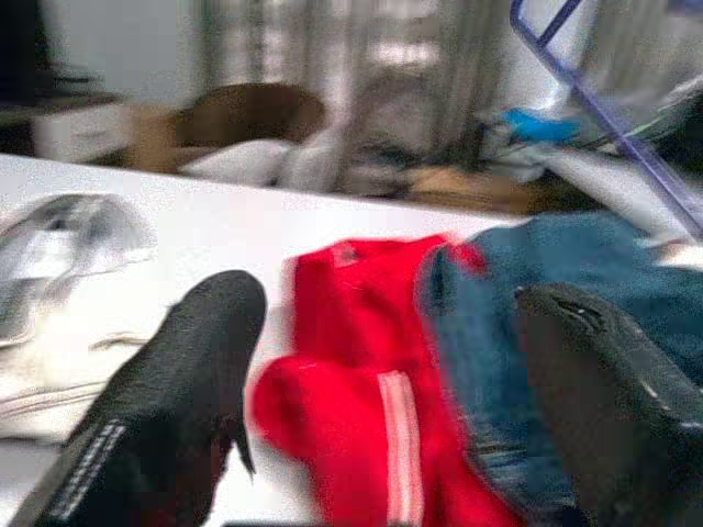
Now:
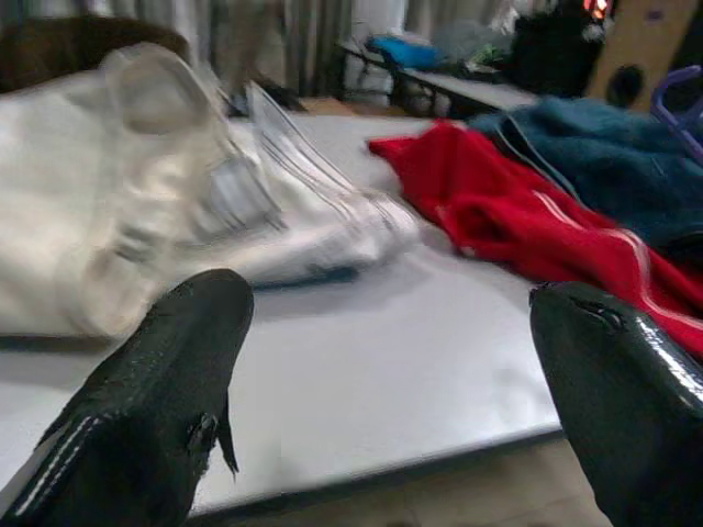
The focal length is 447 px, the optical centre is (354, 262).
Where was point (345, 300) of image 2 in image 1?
hidden
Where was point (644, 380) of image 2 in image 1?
on the gripper
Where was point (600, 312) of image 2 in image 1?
on the gripper
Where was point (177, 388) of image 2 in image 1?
on the gripper
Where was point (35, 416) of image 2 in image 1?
out of view
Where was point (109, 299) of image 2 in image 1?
out of view
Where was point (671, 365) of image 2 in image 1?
on the gripper
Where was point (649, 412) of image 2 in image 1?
on the gripper
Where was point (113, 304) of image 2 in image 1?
out of view
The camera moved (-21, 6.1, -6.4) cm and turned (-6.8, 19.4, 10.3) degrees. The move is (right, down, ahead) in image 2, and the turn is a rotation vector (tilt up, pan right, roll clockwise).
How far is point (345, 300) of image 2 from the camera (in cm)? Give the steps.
Same point in image 1: hidden, so can't triangulate
Estimated depth ≈ 32.0 cm
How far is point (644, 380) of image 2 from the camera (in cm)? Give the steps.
Same point in image 1: it moves with the camera, so can't triangulate
Estimated depth ≈ 6.4 cm
